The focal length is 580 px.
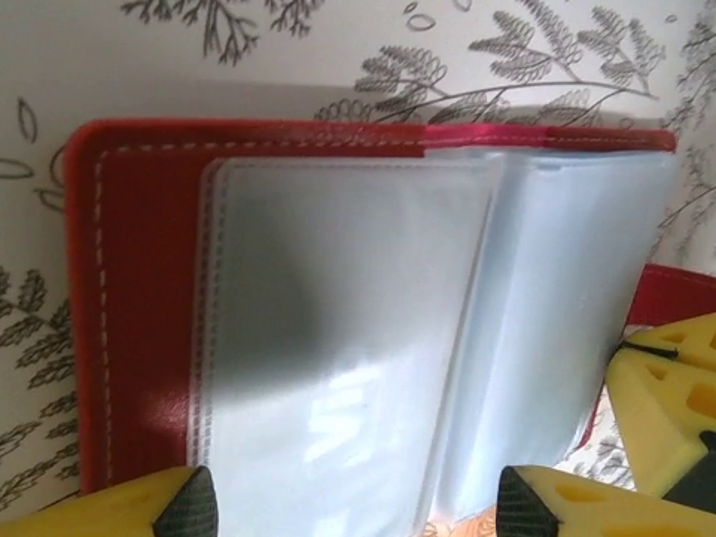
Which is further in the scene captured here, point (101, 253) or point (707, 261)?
point (707, 261)

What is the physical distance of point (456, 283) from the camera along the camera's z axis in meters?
0.12

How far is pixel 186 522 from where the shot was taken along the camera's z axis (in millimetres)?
78

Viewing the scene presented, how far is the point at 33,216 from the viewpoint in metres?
0.07

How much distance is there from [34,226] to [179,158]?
21mm

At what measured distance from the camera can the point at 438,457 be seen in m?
0.14

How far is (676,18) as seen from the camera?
15.0 cm

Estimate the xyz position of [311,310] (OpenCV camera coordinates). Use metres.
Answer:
(-0.008, 0.007, 0.098)

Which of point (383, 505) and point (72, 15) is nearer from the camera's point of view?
point (72, 15)

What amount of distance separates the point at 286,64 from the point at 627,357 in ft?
0.42

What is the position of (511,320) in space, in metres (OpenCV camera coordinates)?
(0.035, 0.012, 0.132)

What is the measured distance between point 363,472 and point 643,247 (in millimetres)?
98

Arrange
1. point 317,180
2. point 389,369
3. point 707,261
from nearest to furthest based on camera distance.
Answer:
point 317,180, point 389,369, point 707,261

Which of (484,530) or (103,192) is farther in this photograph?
(484,530)

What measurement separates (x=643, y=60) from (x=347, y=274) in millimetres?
103

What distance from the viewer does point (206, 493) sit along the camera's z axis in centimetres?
8.7

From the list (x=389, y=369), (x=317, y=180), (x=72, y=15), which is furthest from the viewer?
(x=389, y=369)

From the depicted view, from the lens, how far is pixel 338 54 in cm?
9.4

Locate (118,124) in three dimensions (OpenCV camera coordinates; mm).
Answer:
(-31, -19, 75)

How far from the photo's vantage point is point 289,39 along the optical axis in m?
0.09

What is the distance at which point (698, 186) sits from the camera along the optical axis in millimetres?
193

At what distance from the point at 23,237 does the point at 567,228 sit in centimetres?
10.7
